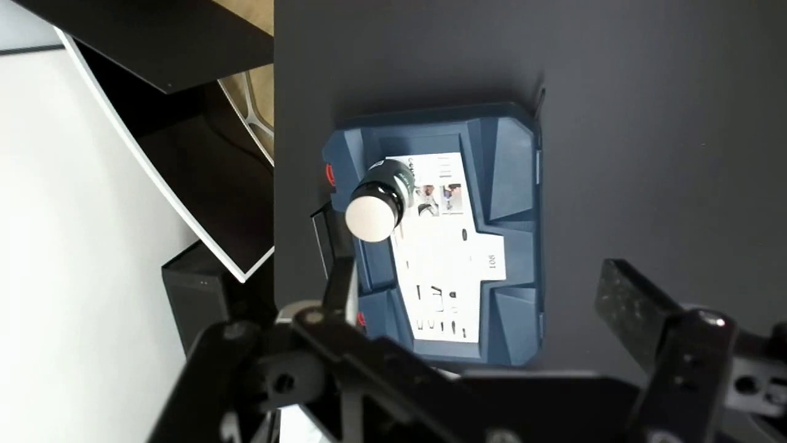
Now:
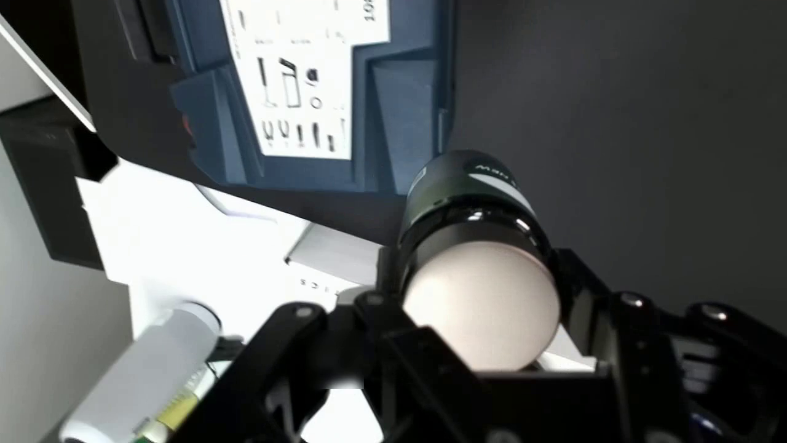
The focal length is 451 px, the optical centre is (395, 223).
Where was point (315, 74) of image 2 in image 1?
[454, 294]
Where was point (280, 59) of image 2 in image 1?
[431, 286]
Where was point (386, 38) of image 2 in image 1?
[504, 277]
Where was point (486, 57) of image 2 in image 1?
[565, 265]
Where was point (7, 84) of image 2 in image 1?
[169, 242]
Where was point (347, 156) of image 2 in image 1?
[475, 341]
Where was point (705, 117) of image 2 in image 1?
[731, 302]
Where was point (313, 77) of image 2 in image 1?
[453, 296]
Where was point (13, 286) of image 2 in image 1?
[162, 400]
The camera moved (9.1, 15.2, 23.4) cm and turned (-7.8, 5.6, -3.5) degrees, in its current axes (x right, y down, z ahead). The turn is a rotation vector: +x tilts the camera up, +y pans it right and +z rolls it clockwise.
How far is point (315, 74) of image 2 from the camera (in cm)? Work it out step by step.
Match in image 1: (454, 294)
Lens distortion: small
With the camera's turn undone = (454, 294) rotated by (7.8, -5.6, 3.5) degrees = (407, 234)
Parallax in y = 234 − 74 = 160 px
Pixels from centre = 234 − 223 = 11 px
Depth = (focal length × move down − pixels from centre × move ahead) / parallax = (451 × 15.2 − 11 × 23.4) / 160 = (6855.2 − 257.4) / 160 = 6597.8 / 160 = 41.2 cm
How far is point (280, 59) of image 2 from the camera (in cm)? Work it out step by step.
Match in image 1: (431, 286)
Lens distortion: small
With the camera's turn undone = (431, 286) rotated by (7.8, -5.6, 3.5) degrees = (385, 225)
Parallax in y = 225 − 59 = 166 px
Pixels from centre = 225 − 223 = 2 px
Depth = (focal length × move down − pixels from centre × move ahead) / parallax = (451 × 15.2 − 2 × 23.4) / 166 = (6855.2 − 46.8) / 166 = 6808.4 / 166 = 41.0 cm
